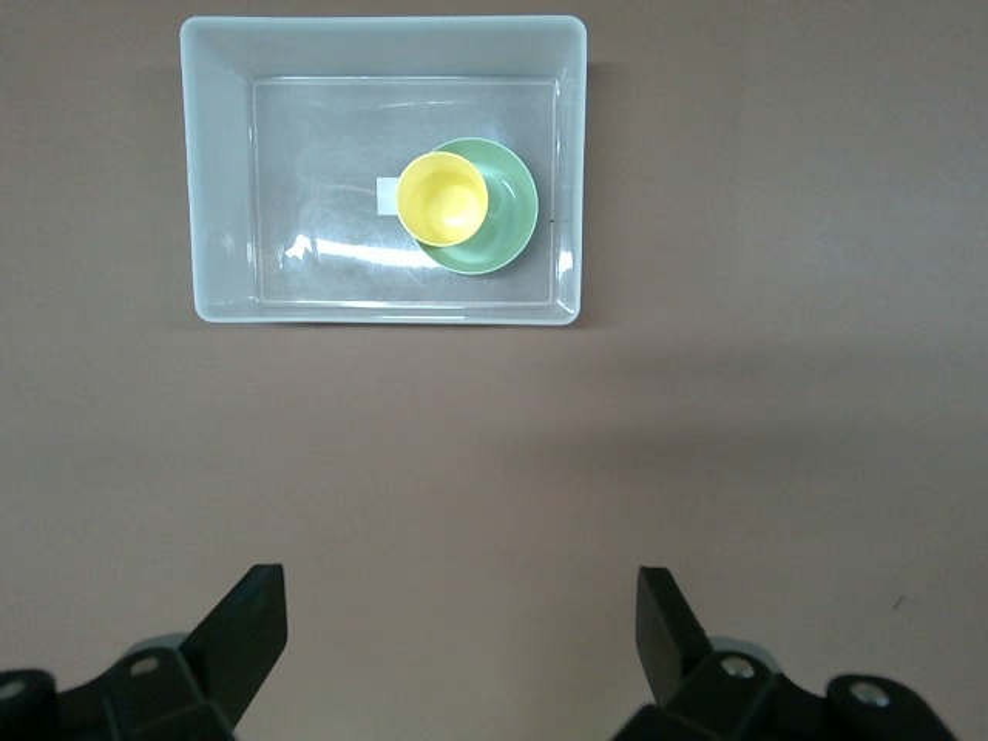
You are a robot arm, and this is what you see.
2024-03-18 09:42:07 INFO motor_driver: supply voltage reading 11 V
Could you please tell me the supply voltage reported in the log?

The reported supply voltage is 11 V.

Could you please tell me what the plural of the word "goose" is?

The plural of "goose" is "geese".

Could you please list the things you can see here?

I can see a clear plastic bin, a yellow cup, a green dish and two black gripper fingers.

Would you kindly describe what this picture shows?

A yellow cup rests on a round green dish inside a translucent plastic bin, on a plain brownish surface with a black gripper at the bottom edge.

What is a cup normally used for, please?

Holding drinks.

how much do we translate the arm in the plane at right angles to the fingers to target the cup seen at (442, 198)

left by 4.0 centimetres and up by 18.6 centimetres

By how much should the gripper move forward to bring its tips level with the cup seen at (442, 198)?

approx. 37.6 centimetres

